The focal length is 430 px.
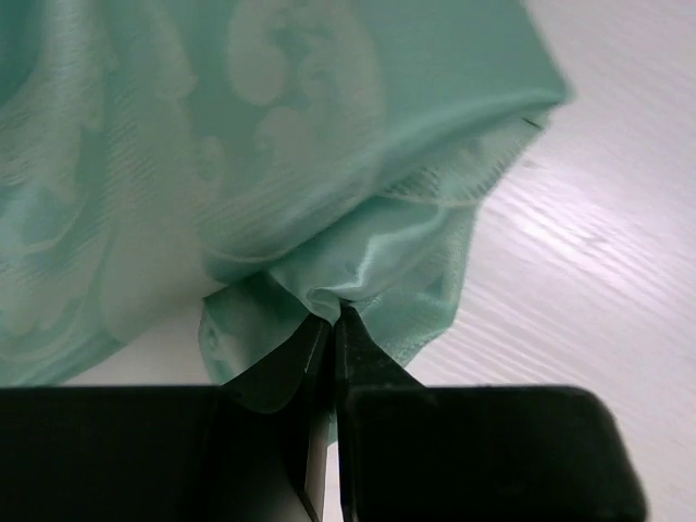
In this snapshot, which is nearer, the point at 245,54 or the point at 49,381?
the point at 245,54

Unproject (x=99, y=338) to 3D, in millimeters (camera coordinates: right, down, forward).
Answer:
(-111, 32, 187)

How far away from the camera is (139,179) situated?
0.171 meters

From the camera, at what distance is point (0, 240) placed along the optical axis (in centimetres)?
17.7

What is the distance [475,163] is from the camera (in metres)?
0.155

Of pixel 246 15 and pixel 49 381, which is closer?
pixel 246 15

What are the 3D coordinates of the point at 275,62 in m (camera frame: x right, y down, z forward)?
(-0.027, -0.073, 0.150)

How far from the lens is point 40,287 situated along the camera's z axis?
18.2cm

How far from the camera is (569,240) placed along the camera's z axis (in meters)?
0.152

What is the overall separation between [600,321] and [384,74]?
0.119 meters

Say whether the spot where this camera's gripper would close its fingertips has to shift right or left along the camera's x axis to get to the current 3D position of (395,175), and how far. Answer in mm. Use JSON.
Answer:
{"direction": "right", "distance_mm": 21}

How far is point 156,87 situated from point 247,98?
0.125 feet

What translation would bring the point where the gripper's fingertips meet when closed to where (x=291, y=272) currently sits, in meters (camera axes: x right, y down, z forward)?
(-0.016, -0.014, 0.005)

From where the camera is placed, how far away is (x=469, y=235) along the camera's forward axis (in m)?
0.155

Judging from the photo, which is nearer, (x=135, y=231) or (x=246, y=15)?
(x=246, y=15)

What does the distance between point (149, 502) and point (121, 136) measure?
17.4 centimetres

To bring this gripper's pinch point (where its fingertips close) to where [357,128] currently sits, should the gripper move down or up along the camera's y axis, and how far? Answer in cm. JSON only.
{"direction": "up", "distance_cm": 6.3}

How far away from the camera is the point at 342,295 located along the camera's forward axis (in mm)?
150

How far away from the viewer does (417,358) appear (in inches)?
6.51

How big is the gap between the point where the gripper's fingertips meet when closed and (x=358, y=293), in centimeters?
1.1

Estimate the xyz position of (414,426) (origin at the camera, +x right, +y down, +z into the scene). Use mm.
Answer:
(5, 12, 32)

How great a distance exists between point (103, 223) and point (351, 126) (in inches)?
4.40

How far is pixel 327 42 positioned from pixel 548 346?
136mm

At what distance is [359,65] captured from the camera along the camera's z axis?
0.475 feet

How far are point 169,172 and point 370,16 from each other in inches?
3.76
